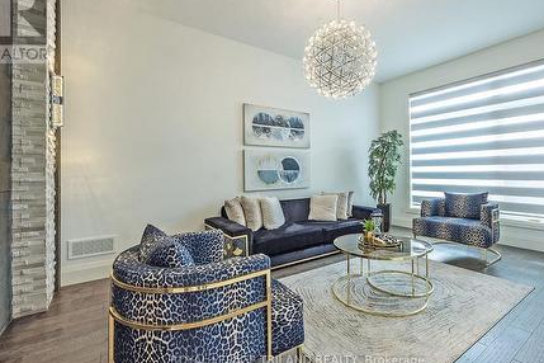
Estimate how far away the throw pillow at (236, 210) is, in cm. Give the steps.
Edge pixels: (234, 197), (241, 225)
Actual size ~ 36.4 cm
Size in the image = sqrt((241 - 234)**2 + (225 - 197)**2) = 29 px
Focal length ~ 270 px
Distance from the camera = focal length * actual size / size in the image = 270 * 36.4 / 29 = 338.9 cm
